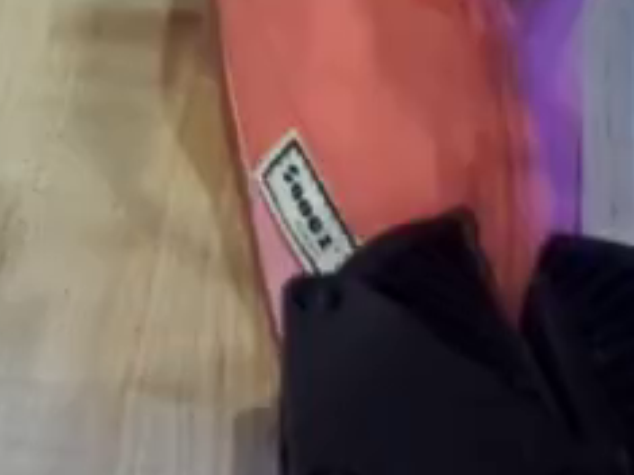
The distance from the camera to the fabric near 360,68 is 8.1 inches.
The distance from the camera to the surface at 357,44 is 8.1 inches.
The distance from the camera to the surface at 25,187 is 10.9 inches.
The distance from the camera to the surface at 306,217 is 8.6 inches.
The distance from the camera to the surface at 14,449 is 9.7 inches.
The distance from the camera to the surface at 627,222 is 11.5 inches.
